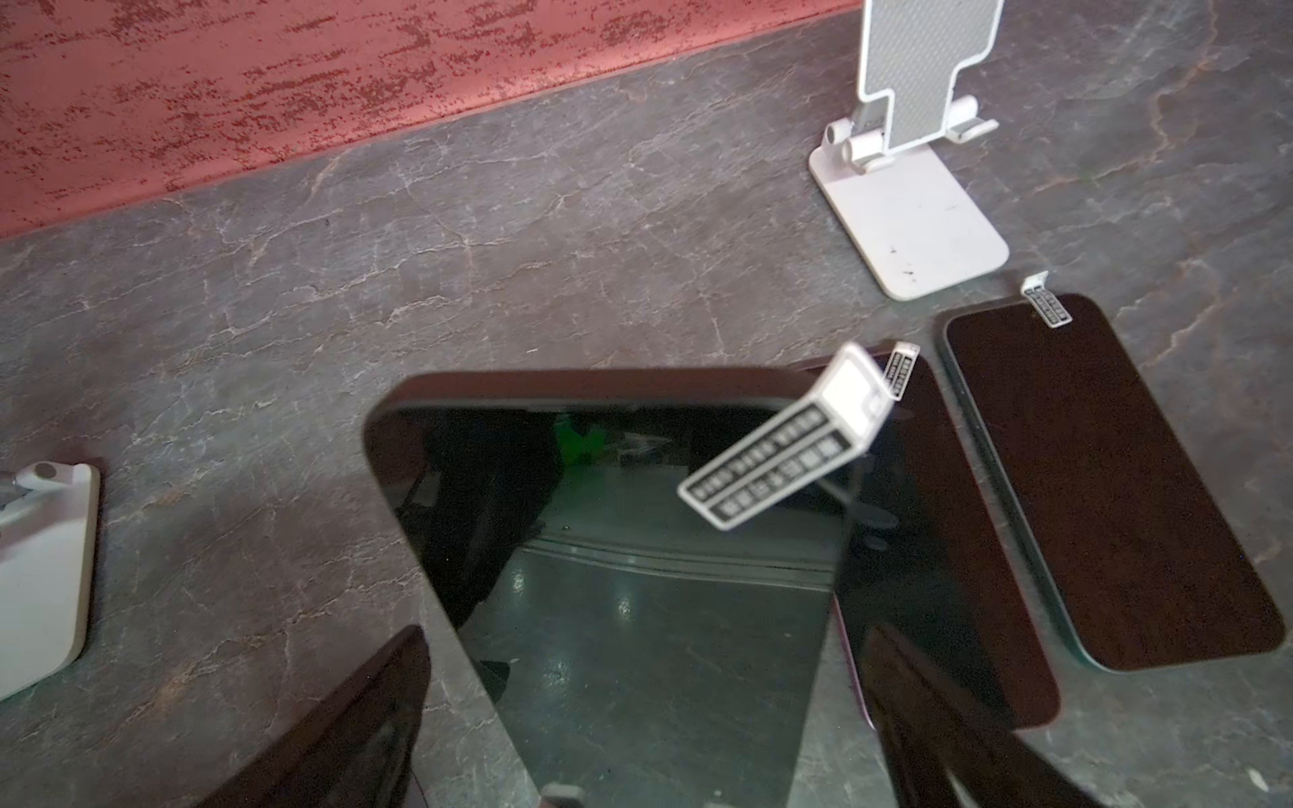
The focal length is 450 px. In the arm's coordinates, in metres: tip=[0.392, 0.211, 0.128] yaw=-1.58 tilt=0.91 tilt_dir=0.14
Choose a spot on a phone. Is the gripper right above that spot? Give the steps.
Phone: at (1147, 576)
Where the gripper would land: (641, 655)
Offset right in the picture ≈ 0.180 m
Offset up in the picture ≈ 0.024 m
Picture right, in the arm's axes = (cos(yaw), sin(yaw)) = (cos(-1.58), sin(-1.58)) = (-0.009, -1.000)
Picture up, in the arm's axes = (-sin(yaw), cos(yaw)) = (1.000, -0.009)
Move = offset right · picture right + offset up · picture up = 0.180 · (-0.009, -1.000) + 0.024 · (1.000, -0.009) = (0.022, -0.180) m
New position = tip + move = (0.392, 0.211) + (0.022, -0.180) = (0.414, 0.031) m
Length of the move = √(0.022² + (-0.180)²) = 0.181 m
Lined up (within 0.02 m)? 0.181 ≥ 0.02, so no
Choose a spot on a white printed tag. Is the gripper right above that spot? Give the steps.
White printed tag: at (819, 433)
Where the gripper would land: (641, 655)
Offset right in the picture ≈ 0.032 m
Offset up in the picture ≈ 0.025 m
Picture right, in the arm's axes = (cos(yaw), sin(yaw)) = (cos(-1.58), sin(-1.58)) = (-0.009, -1.000)
Picture up, in the arm's axes = (-sin(yaw), cos(yaw)) = (1.000, -0.009)
Move = offset right · picture right + offset up · picture up = 0.032 · (-0.009, -1.000) + 0.025 · (1.000, -0.009) = (0.025, -0.032) m
New position = tip + move = (0.392, 0.211) + (0.025, -0.032) = (0.417, 0.179) m
Length of the move = √(0.025² + (-0.032)²) = 0.041 m
Lined up (within 0.02 m)? 0.041 ≥ 0.02, so no
